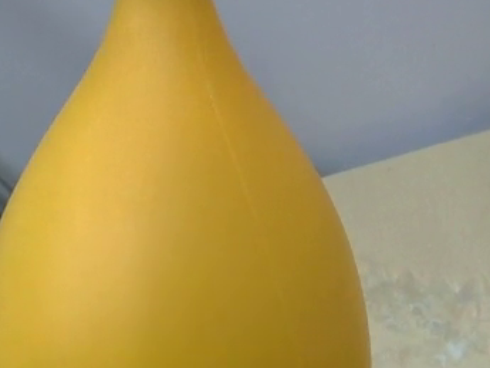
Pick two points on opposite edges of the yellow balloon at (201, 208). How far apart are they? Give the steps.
Actual span ≈ 4.6 cm
Edges: (7, 208), (333, 208)
Apparent span = 333 - 7 = 326 px
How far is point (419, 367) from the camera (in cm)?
50.3
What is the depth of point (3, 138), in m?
0.76
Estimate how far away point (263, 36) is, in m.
0.60
